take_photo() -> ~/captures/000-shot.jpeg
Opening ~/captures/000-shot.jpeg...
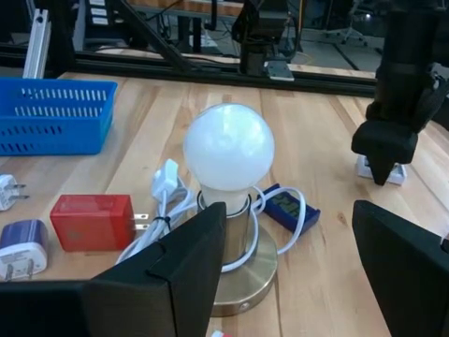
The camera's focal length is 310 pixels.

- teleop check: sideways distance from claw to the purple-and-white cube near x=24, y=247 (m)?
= left 0.196
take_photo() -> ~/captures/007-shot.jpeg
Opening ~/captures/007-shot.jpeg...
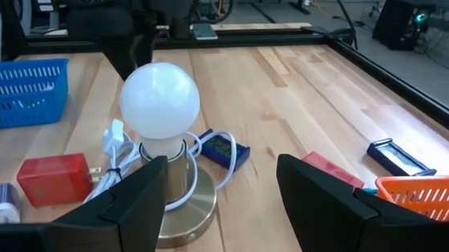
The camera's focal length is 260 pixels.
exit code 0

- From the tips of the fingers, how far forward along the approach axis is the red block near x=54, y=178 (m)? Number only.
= 0.119
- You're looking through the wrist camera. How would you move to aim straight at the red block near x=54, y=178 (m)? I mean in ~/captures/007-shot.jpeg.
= left 0.152 and down 0.078
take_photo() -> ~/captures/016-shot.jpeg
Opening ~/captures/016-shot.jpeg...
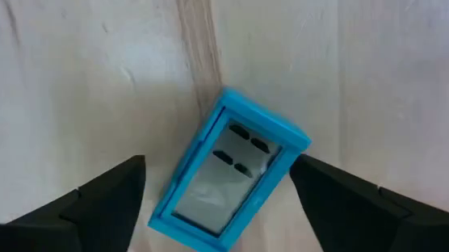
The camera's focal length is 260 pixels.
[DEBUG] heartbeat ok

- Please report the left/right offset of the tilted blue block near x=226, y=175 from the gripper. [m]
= left 0.002
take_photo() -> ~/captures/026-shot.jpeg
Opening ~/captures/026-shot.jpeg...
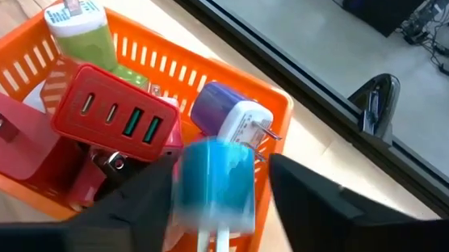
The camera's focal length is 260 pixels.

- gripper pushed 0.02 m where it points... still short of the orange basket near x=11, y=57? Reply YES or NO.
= YES
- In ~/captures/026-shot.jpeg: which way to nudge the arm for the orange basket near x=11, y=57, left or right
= left
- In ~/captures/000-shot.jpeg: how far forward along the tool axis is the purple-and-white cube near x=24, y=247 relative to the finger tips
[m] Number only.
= 0.097
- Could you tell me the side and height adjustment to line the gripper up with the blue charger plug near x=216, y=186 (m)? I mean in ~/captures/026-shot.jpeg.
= left 0.005 and down 0.005
